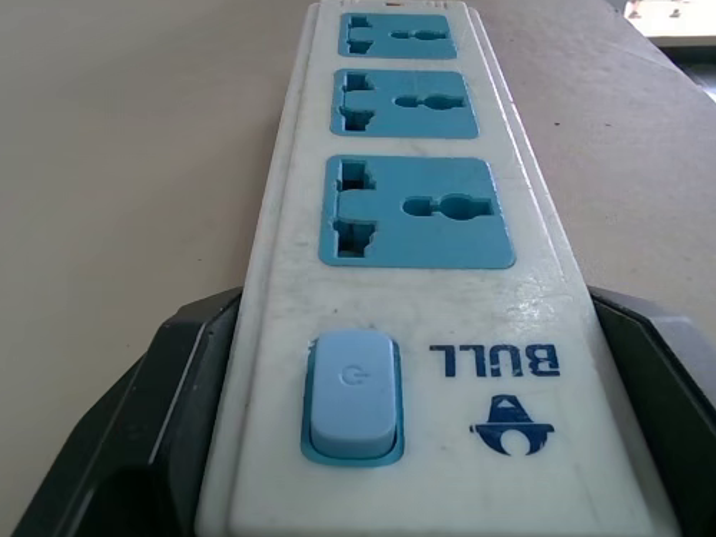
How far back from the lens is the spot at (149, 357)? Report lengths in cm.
7.5 cm
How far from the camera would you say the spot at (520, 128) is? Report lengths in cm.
13.0 cm
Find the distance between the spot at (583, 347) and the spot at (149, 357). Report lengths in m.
0.061 m
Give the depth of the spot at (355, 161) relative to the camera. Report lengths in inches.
4.6 in
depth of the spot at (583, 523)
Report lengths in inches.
2.5 in
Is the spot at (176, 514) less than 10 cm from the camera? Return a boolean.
true
